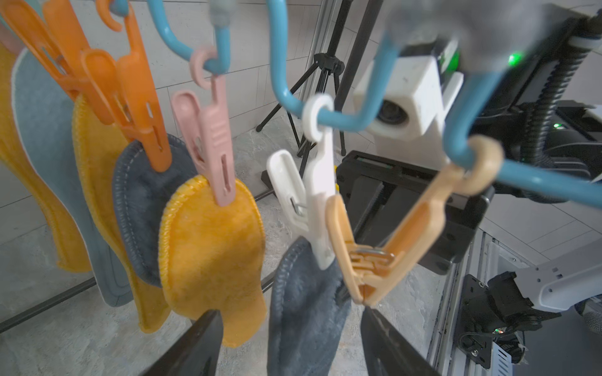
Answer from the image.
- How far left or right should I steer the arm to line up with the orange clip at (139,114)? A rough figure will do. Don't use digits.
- Left: eight centimetres.
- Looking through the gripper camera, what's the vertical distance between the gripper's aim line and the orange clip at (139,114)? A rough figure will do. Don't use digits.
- Up: seven centimetres.
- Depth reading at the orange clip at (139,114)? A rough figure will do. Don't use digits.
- Eleven centimetres.
